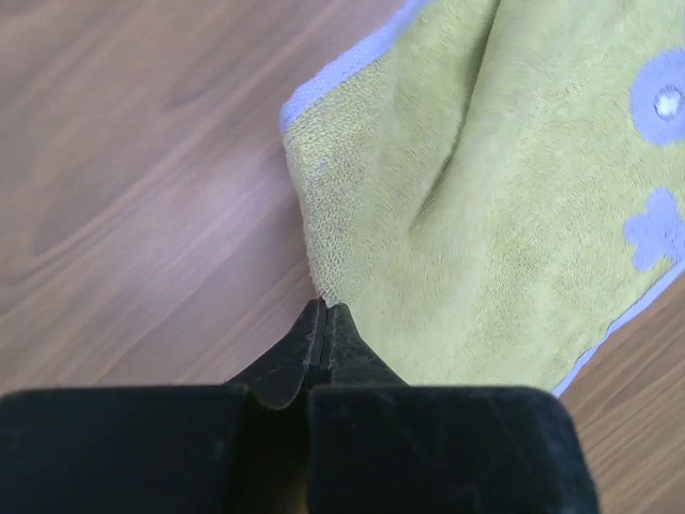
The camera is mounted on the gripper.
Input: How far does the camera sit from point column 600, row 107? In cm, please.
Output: 19.9 centimeters.
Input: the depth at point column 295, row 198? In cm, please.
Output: 20.4 centimeters.
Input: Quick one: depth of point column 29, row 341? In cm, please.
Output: 20.7 centimeters.
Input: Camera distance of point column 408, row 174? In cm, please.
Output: 18.8 centimeters.
